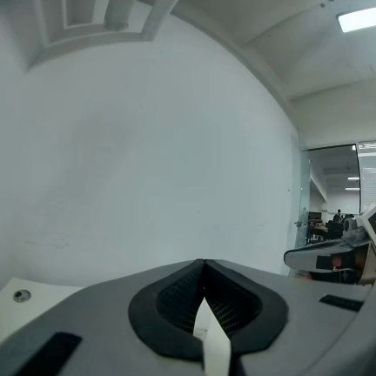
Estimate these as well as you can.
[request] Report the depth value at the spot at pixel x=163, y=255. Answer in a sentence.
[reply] In this image, the depth of the spot at pixel x=163, y=255 is roughly 58.2cm.
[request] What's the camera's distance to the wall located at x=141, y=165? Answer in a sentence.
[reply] In this image, the depth of the wall located at x=141, y=165 is roughly 55.7cm.
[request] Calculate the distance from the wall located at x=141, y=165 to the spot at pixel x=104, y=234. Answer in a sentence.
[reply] The distance separating the wall located at x=141, y=165 and the spot at pixel x=104, y=234 is roughly 32.5cm.
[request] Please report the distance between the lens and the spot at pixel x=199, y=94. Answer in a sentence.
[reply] The depth of the spot at pixel x=199, y=94 is 72.0cm.
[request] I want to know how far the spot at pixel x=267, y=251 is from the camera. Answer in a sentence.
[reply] Judging by eye, the spot at pixel x=267, y=251 is 106.3cm from the camera.
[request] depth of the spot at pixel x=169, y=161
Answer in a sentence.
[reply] Relative to the camera, the spot at pixel x=169, y=161 sits at a depth of 62.0cm.
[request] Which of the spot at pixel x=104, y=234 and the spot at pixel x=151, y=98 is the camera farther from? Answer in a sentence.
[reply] Depth comparison of the spot at pixel x=104, y=234 and the spot at pixel x=151, y=98: the farther is the spot at pixel x=151, y=98.
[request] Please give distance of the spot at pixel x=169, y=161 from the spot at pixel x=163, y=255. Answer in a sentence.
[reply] Between the spot at pixel x=169, y=161 and the spot at pixel x=163, y=255, the distance is 44.8cm.
